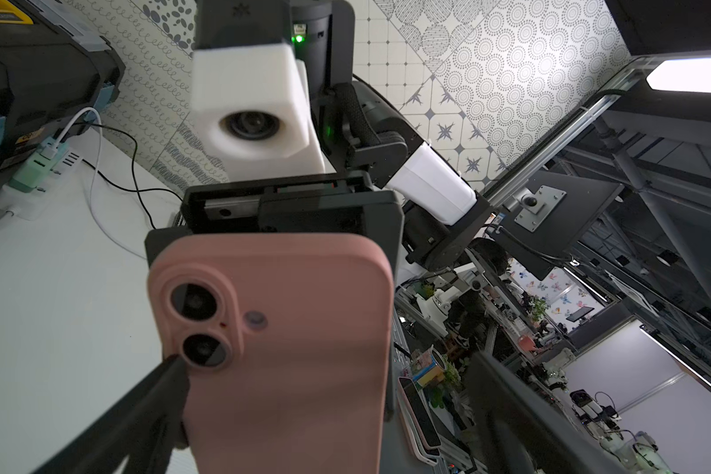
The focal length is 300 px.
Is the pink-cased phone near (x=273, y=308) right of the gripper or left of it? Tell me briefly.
Left for the pink-cased phone near (x=273, y=308).
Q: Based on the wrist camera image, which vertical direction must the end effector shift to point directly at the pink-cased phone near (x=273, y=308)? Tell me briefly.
Up, in the image.
